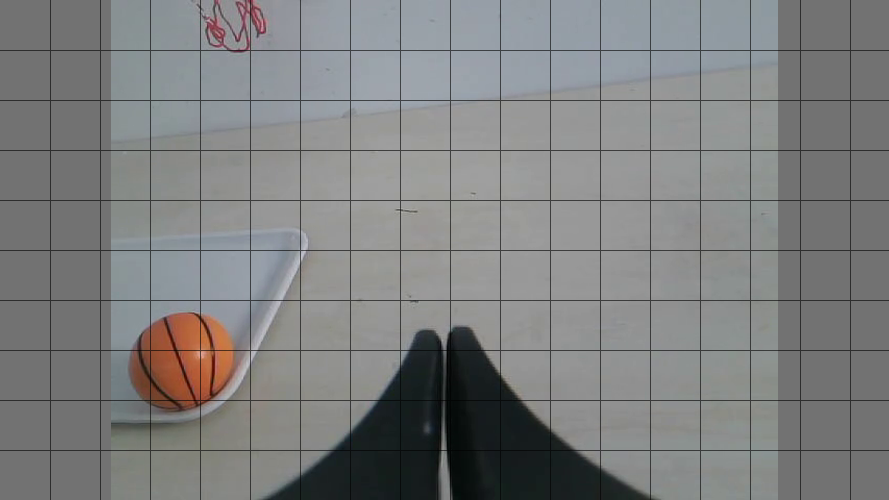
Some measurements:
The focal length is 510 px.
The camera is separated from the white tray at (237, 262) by 45.4 cm.
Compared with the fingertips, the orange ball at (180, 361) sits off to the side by 15.5 cm left.
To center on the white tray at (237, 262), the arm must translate left.
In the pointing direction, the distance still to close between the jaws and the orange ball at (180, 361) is 16.4 cm.
